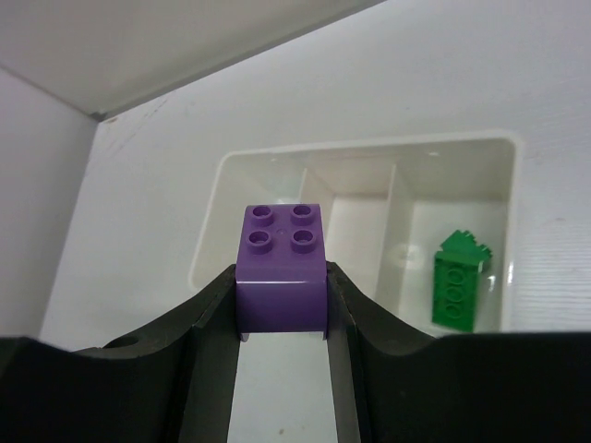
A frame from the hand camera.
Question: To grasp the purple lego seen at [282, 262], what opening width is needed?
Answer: Around 3.1 cm, I'd say.

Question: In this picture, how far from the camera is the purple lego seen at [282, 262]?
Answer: The camera is 12.7 cm from the purple lego seen at [282, 262].

